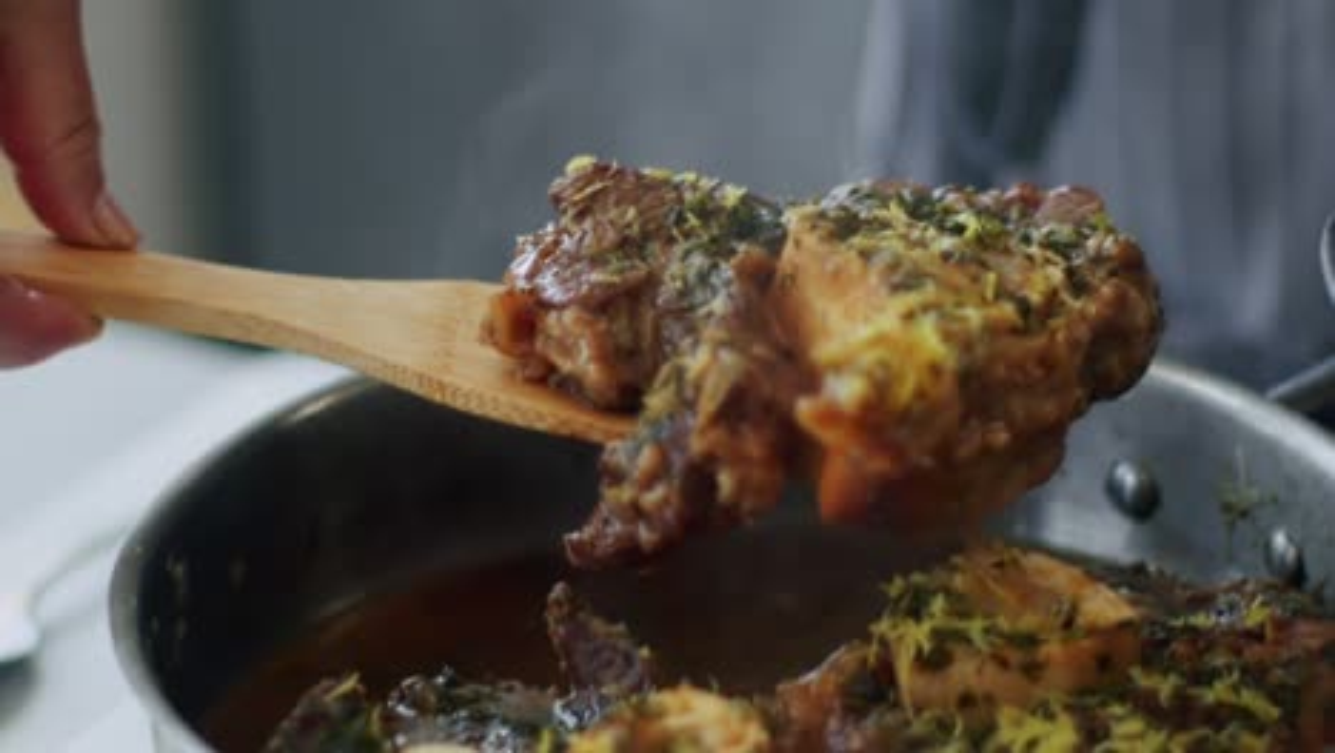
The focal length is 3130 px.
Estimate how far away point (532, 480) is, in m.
0.719
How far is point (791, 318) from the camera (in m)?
0.555
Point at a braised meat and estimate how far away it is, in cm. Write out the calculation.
Position in the image: (822, 343)
Edge pixels: (503, 349), (1153, 337)
Apparent span = √((1153 - 503)² + (349 - 337)²) = 650 px
True span ≈ 11.5 cm
Depth = focal length × true span / apparent span = 3130 × 11.5 / 650 = 55.4 cm
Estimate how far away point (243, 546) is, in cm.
66.1
